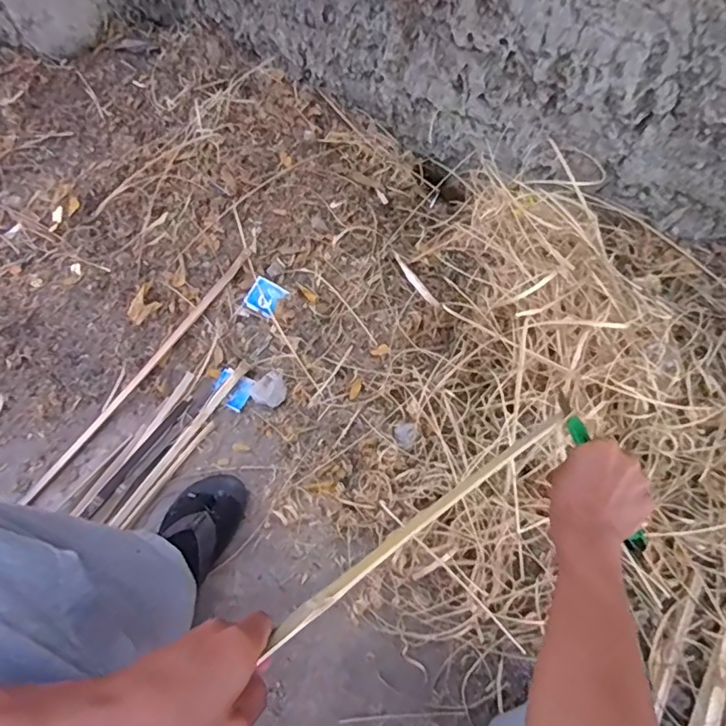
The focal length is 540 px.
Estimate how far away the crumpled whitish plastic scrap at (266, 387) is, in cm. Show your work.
Opposite edges: (271, 370), (271, 408)
Physical span ≈ 6.2 cm
Span in pixels = 408 - 370 = 38 px
Distance from the camera = focal length · physical span / span in pixels = 540 · 6.2 / 38 = 88.1 cm
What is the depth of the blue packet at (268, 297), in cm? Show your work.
Opposite edges: (256, 278), (286, 296)
Physical span ≈ 6.3 cm
Span in pixels = √((286 - 256)² + (296 - 278)²) = 35 px
Distance from the camera = focal length · physical span / span in pixels = 540 · 6.3 / 35 = 97.2 cm
